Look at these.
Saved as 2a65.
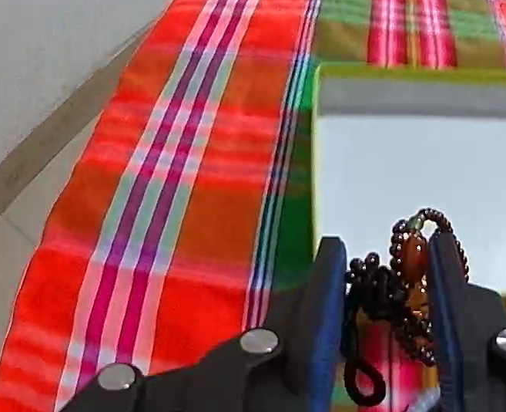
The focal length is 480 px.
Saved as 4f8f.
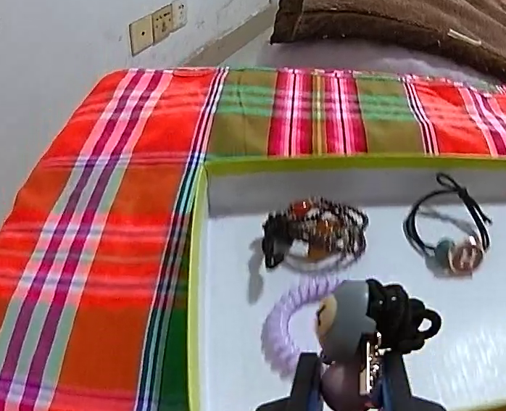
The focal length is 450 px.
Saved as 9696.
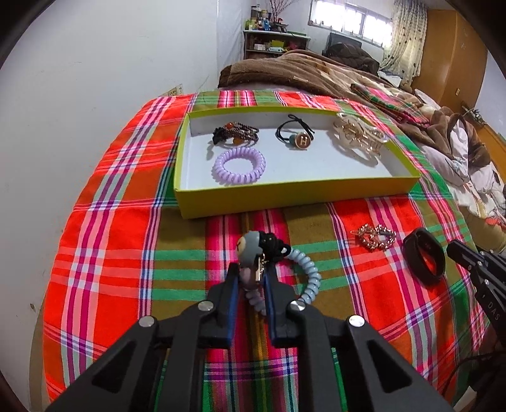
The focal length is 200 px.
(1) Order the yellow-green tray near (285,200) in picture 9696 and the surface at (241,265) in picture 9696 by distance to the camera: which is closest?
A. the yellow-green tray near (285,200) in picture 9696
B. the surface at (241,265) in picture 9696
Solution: B.
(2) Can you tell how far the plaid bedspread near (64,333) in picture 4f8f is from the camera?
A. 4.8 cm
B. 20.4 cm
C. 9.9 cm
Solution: B.
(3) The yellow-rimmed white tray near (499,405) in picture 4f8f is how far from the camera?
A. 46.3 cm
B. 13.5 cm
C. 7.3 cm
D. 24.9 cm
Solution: B.
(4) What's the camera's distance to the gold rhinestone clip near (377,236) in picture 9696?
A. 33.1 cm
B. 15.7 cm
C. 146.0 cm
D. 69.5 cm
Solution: B.
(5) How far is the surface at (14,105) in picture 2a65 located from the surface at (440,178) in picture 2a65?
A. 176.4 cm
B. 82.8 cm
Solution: B.
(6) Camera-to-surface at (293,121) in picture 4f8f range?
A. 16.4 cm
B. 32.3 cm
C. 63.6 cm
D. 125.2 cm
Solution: B.
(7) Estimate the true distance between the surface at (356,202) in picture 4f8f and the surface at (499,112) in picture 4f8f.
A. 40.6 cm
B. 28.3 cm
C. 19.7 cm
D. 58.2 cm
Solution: C.
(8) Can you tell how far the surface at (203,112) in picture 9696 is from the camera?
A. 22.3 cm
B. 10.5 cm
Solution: A.
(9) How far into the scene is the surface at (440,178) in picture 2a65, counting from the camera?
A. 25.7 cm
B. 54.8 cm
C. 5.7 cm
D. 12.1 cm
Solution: A.
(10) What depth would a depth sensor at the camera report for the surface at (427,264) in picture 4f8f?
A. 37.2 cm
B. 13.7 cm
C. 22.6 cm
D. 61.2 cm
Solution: C.
